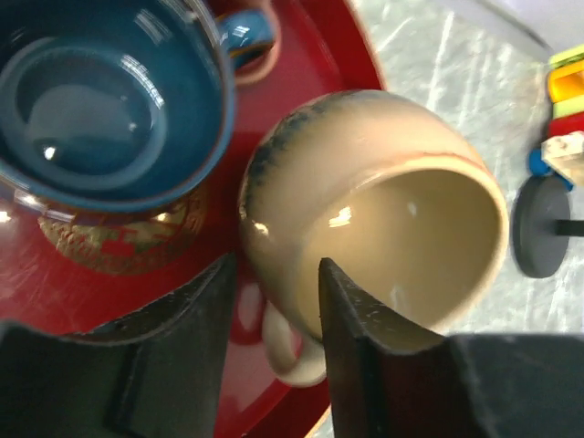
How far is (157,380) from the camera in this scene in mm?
63

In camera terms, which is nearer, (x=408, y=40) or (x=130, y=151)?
(x=130, y=151)

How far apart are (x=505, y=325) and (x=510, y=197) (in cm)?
12.8

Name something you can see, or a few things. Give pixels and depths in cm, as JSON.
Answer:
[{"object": "dark blue cup", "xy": [101, 100], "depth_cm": 14.3}, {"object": "beige cup", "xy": [365, 229], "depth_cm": 17.3}]

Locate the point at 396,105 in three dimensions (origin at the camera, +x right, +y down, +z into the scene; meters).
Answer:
(0.035, -0.039, 0.119)

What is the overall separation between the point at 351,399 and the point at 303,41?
0.19m

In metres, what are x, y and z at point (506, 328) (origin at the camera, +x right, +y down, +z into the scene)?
(0.219, 0.109, 0.358)

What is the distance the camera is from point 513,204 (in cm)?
35.4

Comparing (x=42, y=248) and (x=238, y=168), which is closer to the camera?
(x=42, y=248)

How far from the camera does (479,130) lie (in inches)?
12.34

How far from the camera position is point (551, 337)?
0.110 ft

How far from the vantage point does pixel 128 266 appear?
157 millimetres

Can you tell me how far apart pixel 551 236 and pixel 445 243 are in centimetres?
30.4

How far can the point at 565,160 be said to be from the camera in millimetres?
343

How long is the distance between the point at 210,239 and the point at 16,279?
0.259 feet

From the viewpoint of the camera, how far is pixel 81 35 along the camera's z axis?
0.13m

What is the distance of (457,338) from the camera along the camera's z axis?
33 mm

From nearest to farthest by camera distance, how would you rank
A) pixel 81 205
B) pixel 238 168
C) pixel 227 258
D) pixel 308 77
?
1. pixel 81 205
2. pixel 227 258
3. pixel 238 168
4. pixel 308 77
